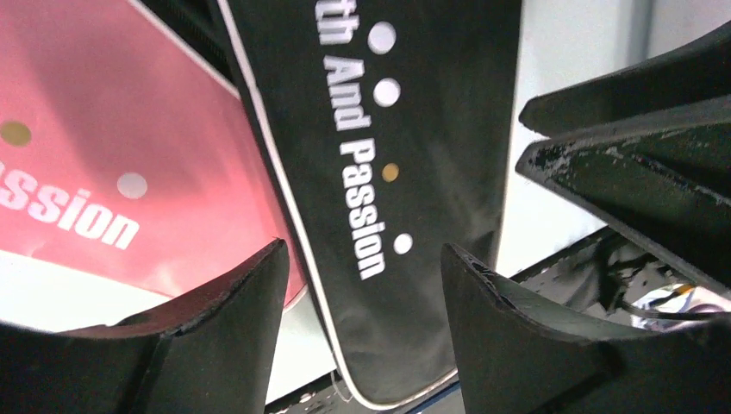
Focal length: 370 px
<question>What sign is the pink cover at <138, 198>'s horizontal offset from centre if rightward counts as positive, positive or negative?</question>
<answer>negative</answer>
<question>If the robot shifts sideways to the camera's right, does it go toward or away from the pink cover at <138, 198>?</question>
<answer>away from</answer>
